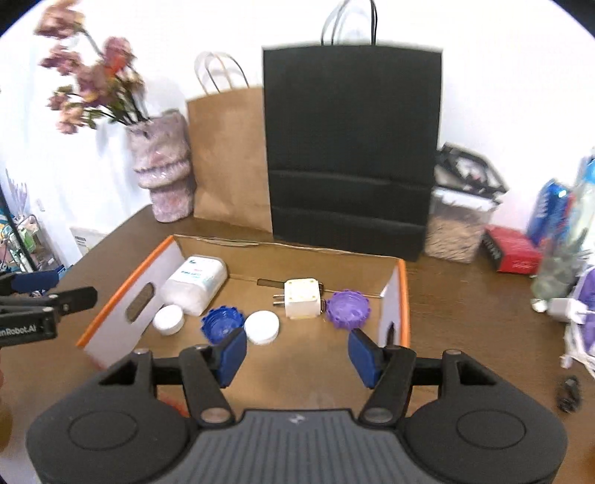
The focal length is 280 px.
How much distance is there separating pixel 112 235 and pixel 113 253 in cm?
9.8

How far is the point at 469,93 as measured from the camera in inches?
12.46

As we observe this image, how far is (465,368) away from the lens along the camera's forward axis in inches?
3.01

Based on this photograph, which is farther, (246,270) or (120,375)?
(246,270)

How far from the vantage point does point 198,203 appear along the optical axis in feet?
1.864

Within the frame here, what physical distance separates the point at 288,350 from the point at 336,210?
227 millimetres

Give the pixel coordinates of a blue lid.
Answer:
(222, 328)

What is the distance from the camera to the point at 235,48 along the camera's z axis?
385 mm

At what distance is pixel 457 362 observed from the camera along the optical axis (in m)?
0.078

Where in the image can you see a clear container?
[459, 227]

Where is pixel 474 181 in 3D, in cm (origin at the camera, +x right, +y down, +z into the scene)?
(25.2, -12.4, 32.4)

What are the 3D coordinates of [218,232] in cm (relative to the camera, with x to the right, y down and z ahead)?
(-15.5, -7.0, 52.3)

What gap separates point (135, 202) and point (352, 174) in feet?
2.275

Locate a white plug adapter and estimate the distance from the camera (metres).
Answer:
(302,298), 0.329 metres

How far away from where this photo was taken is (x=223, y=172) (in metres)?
0.493

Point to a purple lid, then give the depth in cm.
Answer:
(348, 308), 32.5 cm

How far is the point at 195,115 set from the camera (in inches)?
18.28

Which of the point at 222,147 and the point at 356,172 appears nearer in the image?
the point at 356,172

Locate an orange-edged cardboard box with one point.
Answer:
(122, 305)

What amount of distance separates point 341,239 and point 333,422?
1.339ft

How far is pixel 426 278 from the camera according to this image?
38.8 cm

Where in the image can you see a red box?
(511, 249)

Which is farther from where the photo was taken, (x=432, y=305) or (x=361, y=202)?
(x=361, y=202)
